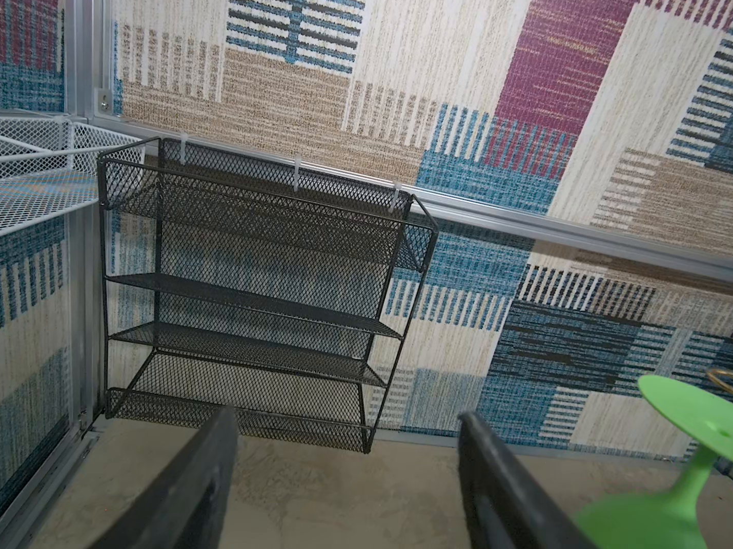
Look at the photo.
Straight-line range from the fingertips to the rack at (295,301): 43.2 cm.
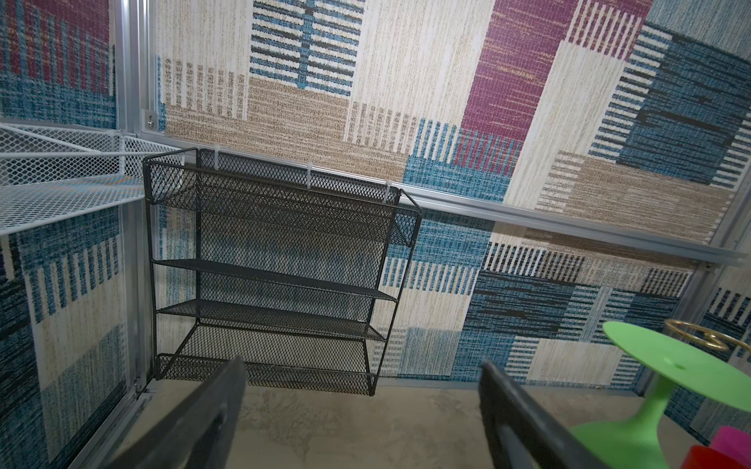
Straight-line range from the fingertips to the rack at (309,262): 41.9 cm.
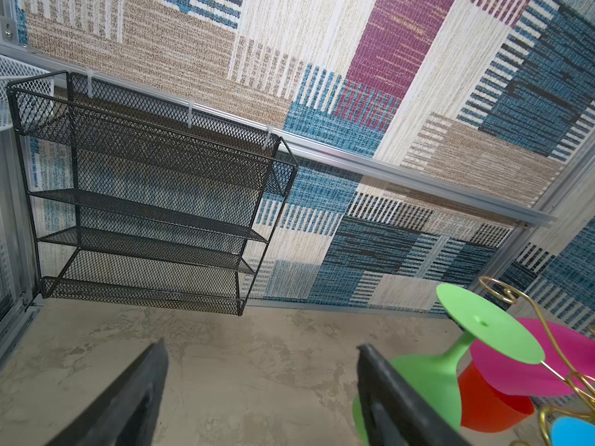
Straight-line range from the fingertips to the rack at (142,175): 44.5 cm.
